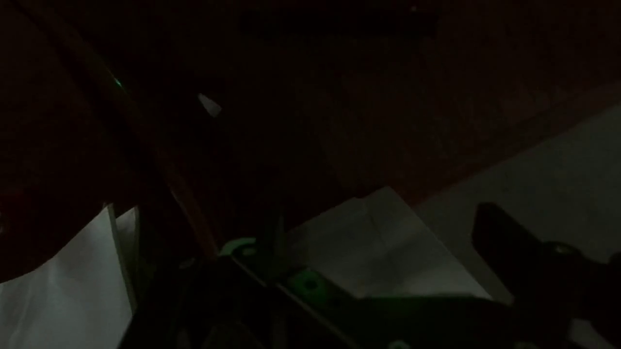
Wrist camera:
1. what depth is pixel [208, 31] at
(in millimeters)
It's about 1123 millimeters away.
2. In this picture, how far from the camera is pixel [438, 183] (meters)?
I'd estimate 1.231 meters.
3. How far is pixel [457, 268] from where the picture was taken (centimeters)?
61.3 centimeters from the camera.
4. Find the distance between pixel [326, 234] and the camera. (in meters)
I'd say 1.091 meters.
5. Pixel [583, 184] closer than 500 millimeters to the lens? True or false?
false
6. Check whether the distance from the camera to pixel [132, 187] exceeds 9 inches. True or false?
true
